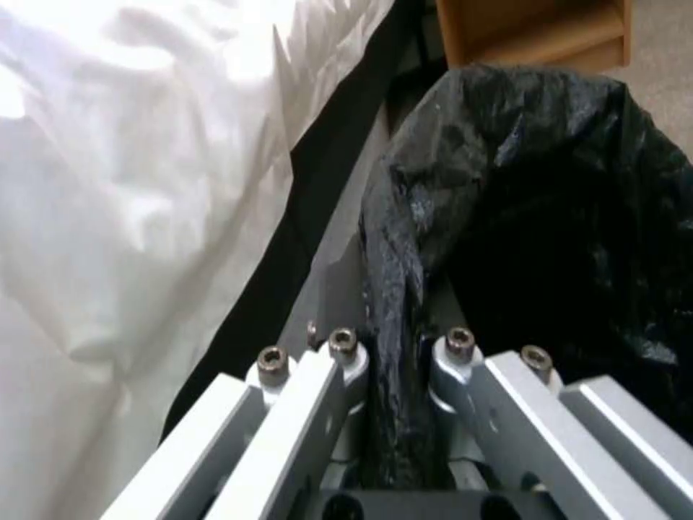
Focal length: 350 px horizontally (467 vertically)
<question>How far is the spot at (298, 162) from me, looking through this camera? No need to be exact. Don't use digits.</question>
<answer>forty-five centimetres</answer>
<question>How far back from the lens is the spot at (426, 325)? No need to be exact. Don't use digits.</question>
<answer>ten centimetres</answer>
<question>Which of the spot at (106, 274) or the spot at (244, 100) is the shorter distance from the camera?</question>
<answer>the spot at (106, 274)</answer>
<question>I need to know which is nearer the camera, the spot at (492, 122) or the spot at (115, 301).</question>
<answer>the spot at (492, 122)</answer>
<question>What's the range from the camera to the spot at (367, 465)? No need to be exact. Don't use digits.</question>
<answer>ten centimetres</answer>
